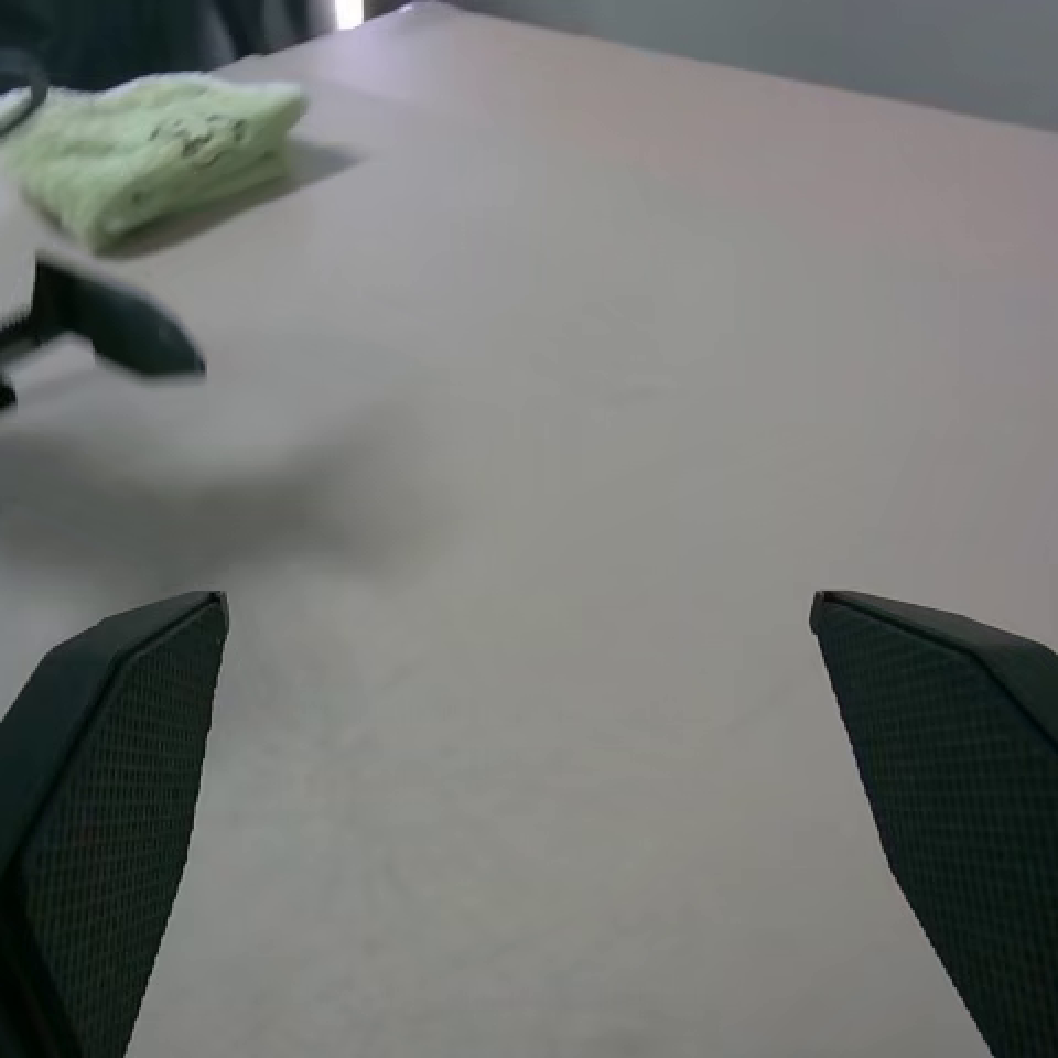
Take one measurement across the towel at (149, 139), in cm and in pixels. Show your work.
Actual size ≈ 17.3 cm
Edge pixels: (22, 191), (286, 84)
Apparent size = sqrt((286 - 22)^2 + (191 - 84)^2) = 285 px
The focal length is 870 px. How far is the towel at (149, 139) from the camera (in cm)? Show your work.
Distance = focal length * actual size / apparent size = 870 * 17.3 / 285 = 52.8 cm
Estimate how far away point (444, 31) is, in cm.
78.0
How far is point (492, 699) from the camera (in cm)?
25.4
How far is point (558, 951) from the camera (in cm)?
20.4
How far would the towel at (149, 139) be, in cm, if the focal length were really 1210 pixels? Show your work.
Distance = focal length * actual size / apparent size = 1210 * 17.3 / 285 = 73.4 cm
